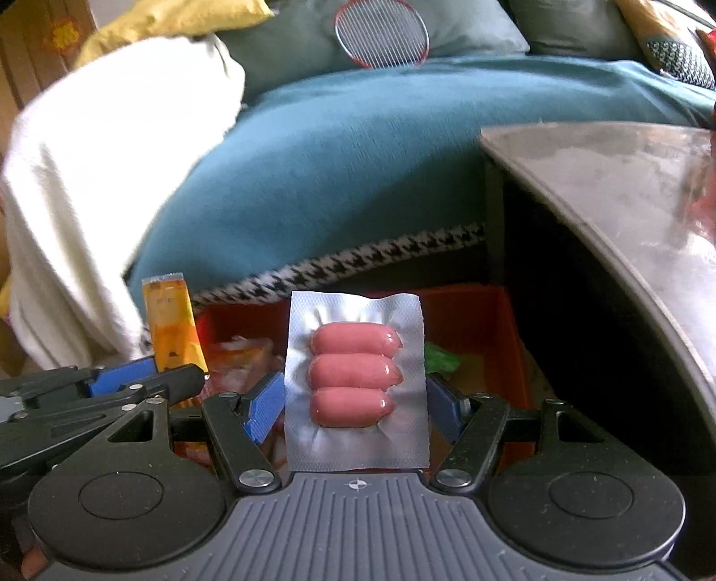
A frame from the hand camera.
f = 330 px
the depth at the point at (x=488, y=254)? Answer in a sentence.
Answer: Along the camera's viewing axis, the point at (x=488, y=254) is 12.2 in out.
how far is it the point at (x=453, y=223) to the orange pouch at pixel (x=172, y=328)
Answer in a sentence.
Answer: The point at (x=453, y=223) and the orange pouch at pixel (x=172, y=328) sit about 9.2 in from each other.
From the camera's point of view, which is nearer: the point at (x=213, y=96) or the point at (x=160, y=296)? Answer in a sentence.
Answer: Measured from the camera, the closer of the point at (x=213, y=96) and the point at (x=160, y=296) is the point at (x=160, y=296).
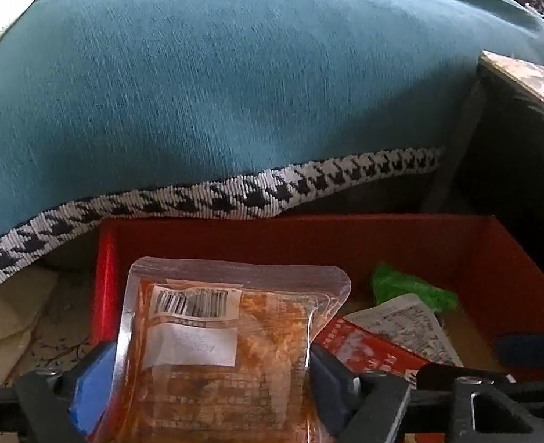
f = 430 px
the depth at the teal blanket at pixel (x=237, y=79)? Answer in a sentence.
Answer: Along the camera's viewing axis, the teal blanket at pixel (x=237, y=79) is 8.4 in out.
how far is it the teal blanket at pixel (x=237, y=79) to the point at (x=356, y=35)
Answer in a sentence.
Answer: The teal blanket at pixel (x=237, y=79) and the point at (x=356, y=35) sit about 3.7 in from each other.
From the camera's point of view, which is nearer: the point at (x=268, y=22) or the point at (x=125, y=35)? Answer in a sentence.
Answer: Measured from the camera, the closer of the point at (x=268, y=22) and the point at (x=125, y=35) is the point at (x=125, y=35).
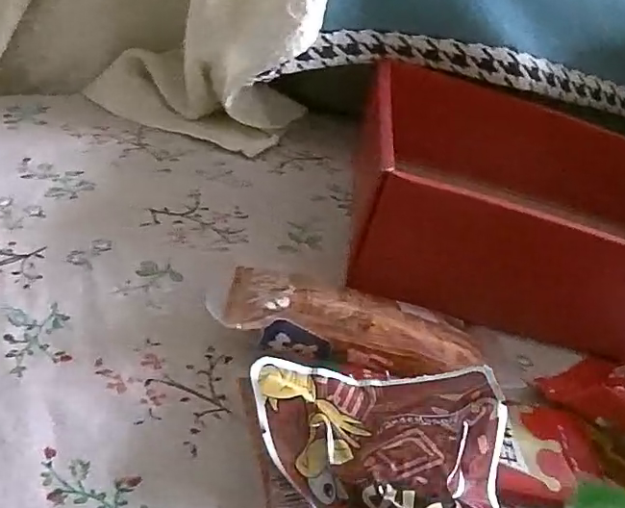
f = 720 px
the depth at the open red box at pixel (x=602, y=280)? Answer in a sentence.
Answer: Along the camera's viewing axis, the open red box at pixel (x=602, y=280) is 13.0 in out.
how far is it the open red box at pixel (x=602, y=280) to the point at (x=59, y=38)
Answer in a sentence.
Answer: The open red box at pixel (x=602, y=280) and the point at (x=59, y=38) sit about 14.0 in from each other.
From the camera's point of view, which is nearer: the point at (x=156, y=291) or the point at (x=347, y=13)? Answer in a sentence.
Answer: Measured from the camera, the closer of the point at (x=156, y=291) and the point at (x=347, y=13) is the point at (x=156, y=291).
